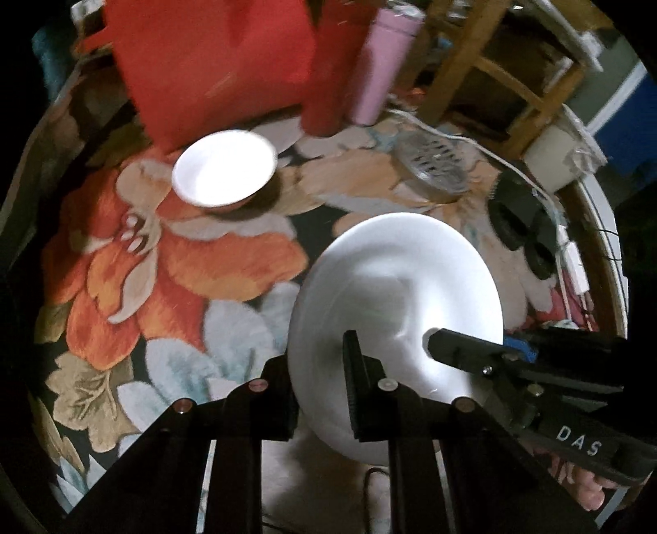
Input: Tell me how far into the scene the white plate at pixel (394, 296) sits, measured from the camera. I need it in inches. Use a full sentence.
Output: The z-distance from the camera to the white plate at pixel (394, 296) is 5.5 inches.
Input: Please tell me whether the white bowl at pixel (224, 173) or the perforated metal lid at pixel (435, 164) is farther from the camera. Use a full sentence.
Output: Checking the white bowl at pixel (224, 173) against the perforated metal lid at pixel (435, 164), the farther from the camera turns out to be the perforated metal lid.
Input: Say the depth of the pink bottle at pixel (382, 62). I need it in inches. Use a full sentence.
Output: Seen from the camera, the pink bottle at pixel (382, 62) lies at a depth of 10.4 inches.
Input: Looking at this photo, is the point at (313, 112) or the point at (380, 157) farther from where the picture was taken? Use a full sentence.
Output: Between the point at (313, 112) and the point at (380, 157), the object deeper in the scene is the point at (380, 157).
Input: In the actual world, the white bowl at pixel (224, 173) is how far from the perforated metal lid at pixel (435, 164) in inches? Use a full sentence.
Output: The real-world distance between the white bowl at pixel (224, 173) and the perforated metal lid at pixel (435, 164) is approximately 11.8 inches.
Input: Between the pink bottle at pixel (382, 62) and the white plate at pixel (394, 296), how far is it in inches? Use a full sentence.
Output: The real-world distance between the white plate at pixel (394, 296) and the pink bottle at pixel (382, 62) is approximately 13.6 inches.
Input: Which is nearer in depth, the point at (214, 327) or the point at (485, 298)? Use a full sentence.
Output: The point at (214, 327) and the point at (485, 298) differ in depth, and the closer of them is the point at (485, 298).
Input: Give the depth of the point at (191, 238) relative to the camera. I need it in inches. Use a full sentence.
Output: From where the picture was taken, the point at (191, 238) is about 9.9 inches away.
